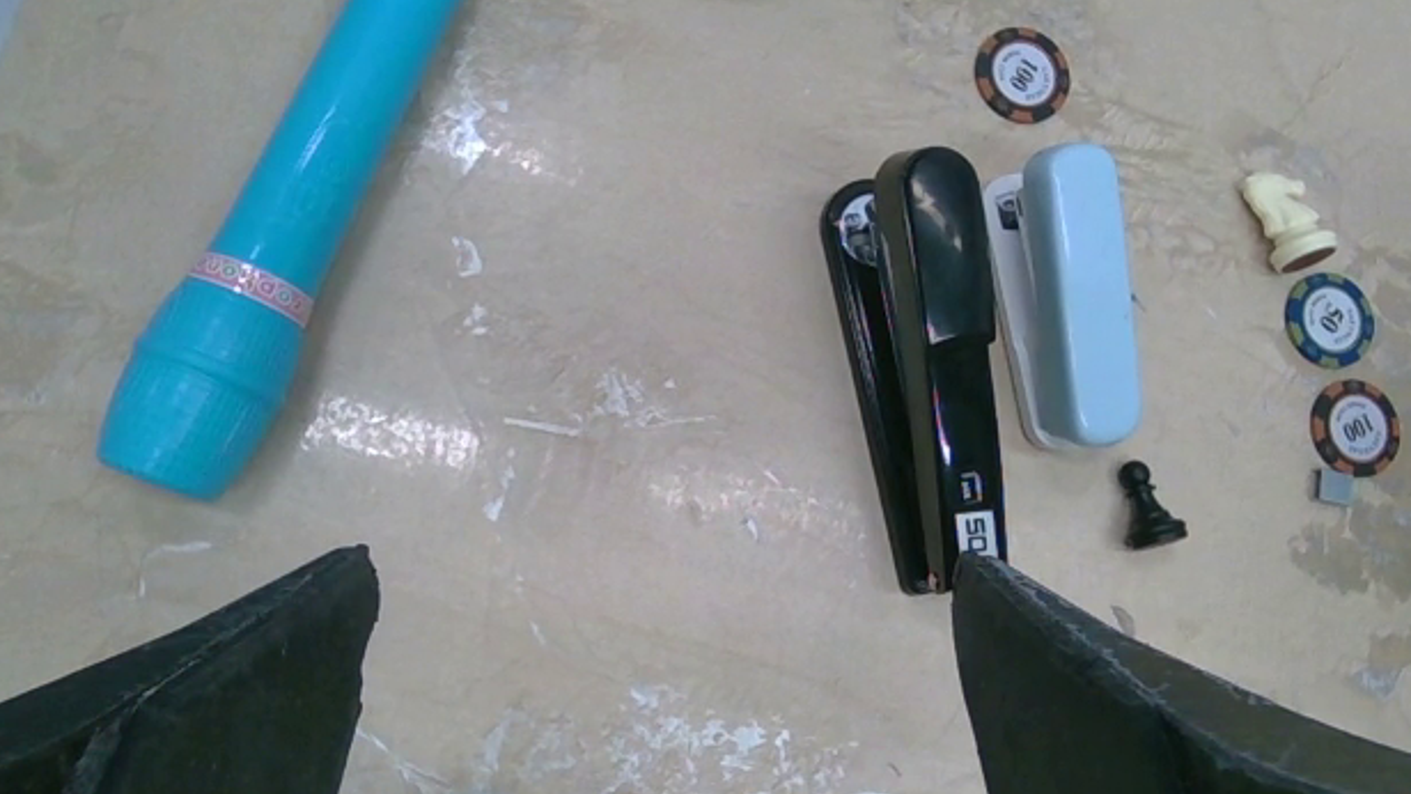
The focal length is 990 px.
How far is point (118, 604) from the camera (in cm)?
31.2
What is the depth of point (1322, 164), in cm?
41.3
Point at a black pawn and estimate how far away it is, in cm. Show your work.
Location: (1152, 512)
Endpoints: (1141, 462), (1157, 543)
Size in the image = √((1157 − 1141)² + (543 − 462)²) = 83 px
Actual size ≈ 3.1 cm
Distance from the camera = focal length × actual size / size in the image = 990 × 3.1 / 83 = 37.0 cm
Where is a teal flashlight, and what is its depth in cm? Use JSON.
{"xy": [301, 198], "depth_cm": 30.4}
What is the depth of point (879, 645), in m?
0.35
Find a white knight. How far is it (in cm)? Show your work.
Location: (1292, 221)
Endpoints: (1270, 172), (1309, 265)
Size in the image = √((1309 − 1270)² + (265 − 172)²) = 101 px
Actual size ≈ 4.2 cm
Distance from the camera = focal length × actual size / size in the image = 990 × 4.2 / 101 = 41.2 cm
